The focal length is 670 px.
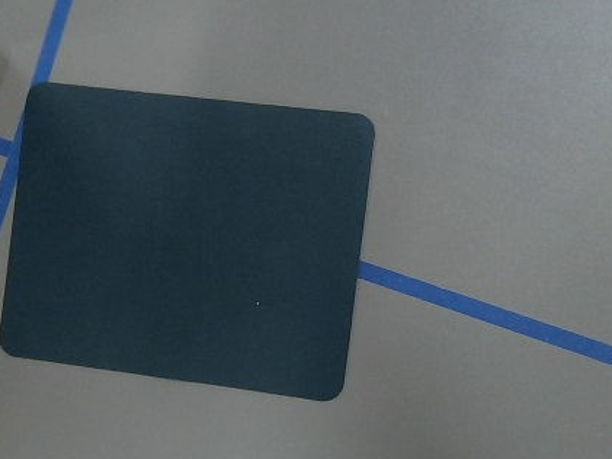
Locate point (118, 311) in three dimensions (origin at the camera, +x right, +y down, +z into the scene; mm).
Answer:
(-111, 49, 398)

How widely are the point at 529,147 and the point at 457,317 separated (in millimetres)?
103

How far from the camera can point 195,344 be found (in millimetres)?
391

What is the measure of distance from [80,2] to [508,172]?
0.269 meters

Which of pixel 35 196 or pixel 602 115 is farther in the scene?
pixel 35 196

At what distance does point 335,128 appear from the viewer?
387mm

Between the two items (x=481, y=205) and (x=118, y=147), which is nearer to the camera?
(x=481, y=205)

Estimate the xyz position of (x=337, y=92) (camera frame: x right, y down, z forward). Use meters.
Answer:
(0.018, -0.078, 0.388)

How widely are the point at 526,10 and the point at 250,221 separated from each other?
19.4 centimetres

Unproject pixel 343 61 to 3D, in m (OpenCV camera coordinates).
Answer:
(0.022, -0.095, 0.389)

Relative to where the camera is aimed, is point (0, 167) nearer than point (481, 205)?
No

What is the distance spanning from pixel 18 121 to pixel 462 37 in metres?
0.266

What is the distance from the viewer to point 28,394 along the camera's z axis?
1.324ft

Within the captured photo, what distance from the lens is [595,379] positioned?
1.179 feet

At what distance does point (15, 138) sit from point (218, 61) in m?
0.132

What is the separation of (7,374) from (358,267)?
0.221m

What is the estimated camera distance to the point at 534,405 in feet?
1.191

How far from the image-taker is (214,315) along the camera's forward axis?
390 millimetres

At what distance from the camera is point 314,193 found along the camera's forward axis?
1.267 feet

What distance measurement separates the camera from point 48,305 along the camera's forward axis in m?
0.404

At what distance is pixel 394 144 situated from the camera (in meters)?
0.382
